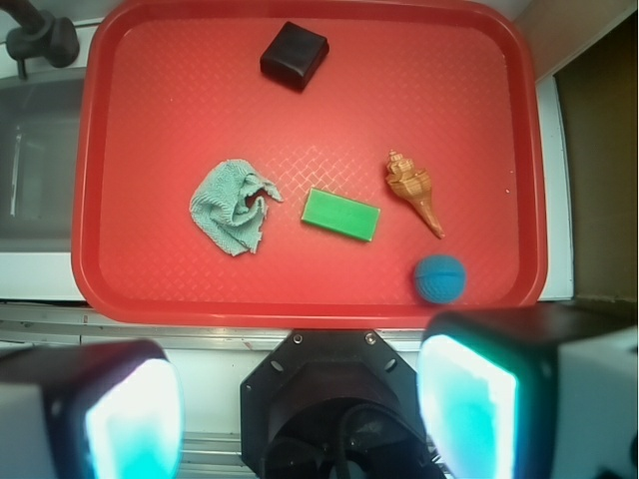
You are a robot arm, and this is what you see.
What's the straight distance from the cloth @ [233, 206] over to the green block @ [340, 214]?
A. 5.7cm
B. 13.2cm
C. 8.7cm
C.
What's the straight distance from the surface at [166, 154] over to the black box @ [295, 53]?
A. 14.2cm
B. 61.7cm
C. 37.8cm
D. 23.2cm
A.
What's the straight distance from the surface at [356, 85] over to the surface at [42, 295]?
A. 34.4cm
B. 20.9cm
A.
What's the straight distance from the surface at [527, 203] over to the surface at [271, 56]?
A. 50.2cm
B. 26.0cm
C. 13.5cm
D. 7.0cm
B.
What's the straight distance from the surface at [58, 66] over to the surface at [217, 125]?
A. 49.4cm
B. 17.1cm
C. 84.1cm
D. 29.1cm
B.
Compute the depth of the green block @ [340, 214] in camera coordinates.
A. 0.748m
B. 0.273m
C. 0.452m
B.
